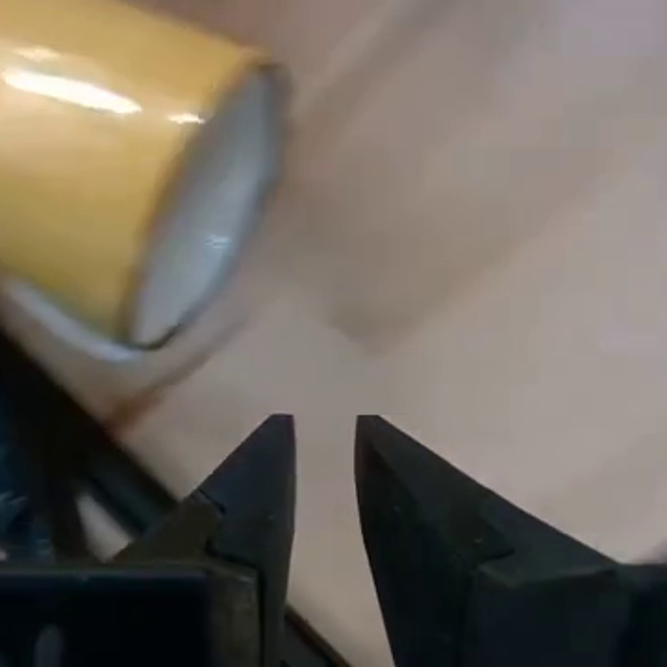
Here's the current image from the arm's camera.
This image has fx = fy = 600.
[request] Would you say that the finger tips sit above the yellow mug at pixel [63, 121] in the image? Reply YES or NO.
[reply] NO
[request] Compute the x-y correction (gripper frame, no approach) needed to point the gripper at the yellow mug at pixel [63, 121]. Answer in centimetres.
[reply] left 6.3 cm, up 5.5 cm
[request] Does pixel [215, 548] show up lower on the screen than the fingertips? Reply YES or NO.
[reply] YES
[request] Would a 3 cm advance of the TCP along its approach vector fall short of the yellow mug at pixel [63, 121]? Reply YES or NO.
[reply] YES
